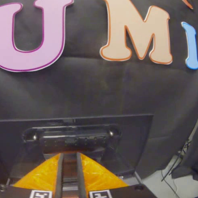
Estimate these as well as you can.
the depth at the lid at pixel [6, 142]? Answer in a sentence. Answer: The image puts the lid at pixel [6, 142] at a depth of 20.7 cm.
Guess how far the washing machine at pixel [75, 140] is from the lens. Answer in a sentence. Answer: The image puts the washing machine at pixel [75, 140] at a depth of 21.9 cm.
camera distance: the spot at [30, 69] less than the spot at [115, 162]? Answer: No.
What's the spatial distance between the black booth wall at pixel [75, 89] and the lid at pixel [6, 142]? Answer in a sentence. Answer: The distance of the black booth wall at pixel [75, 89] from the lid at pixel [6, 142] is about 26.9 cm.
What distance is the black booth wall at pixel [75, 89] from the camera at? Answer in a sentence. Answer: The z-distance from the camera to the black booth wall at pixel [75, 89] is 41.0 cm.
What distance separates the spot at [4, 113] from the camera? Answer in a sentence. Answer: Measured from the camera, the spot at [4, 113] is 38.7 cm away.
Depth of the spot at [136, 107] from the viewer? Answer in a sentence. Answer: The spot at [136, 107] appears at a camera distance of 49.5 cm.
